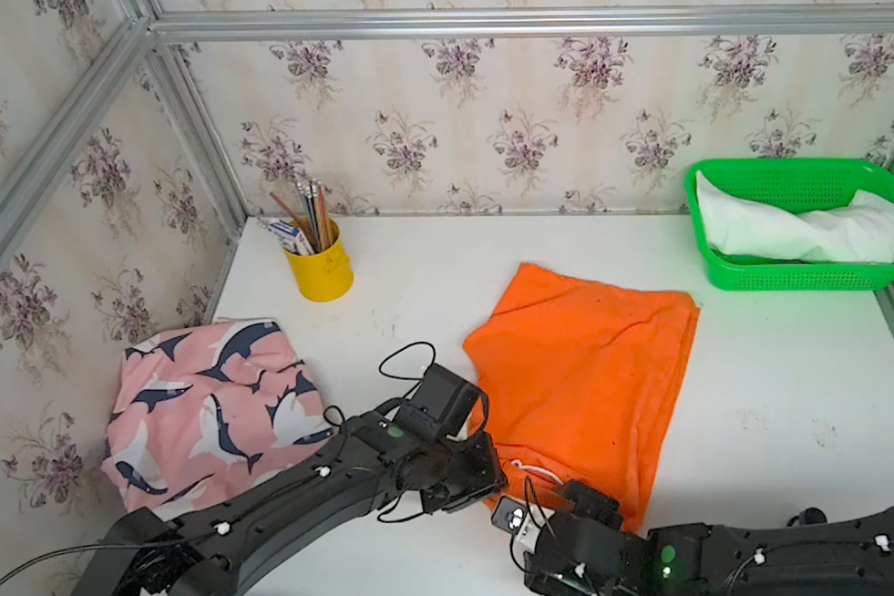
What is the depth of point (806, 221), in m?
1.10
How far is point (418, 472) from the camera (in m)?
0.62
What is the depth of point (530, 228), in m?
1.25
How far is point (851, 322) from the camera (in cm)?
107.8
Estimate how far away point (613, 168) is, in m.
1.21
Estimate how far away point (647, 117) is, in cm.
113.4
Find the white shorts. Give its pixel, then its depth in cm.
(865, 226), 109.7 cm
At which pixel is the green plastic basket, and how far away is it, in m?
(799, 189), 1.228 m
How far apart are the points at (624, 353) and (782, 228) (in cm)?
35.1
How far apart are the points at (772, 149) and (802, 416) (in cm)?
48.4
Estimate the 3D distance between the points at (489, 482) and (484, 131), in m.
0.63
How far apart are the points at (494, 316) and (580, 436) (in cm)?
24.9
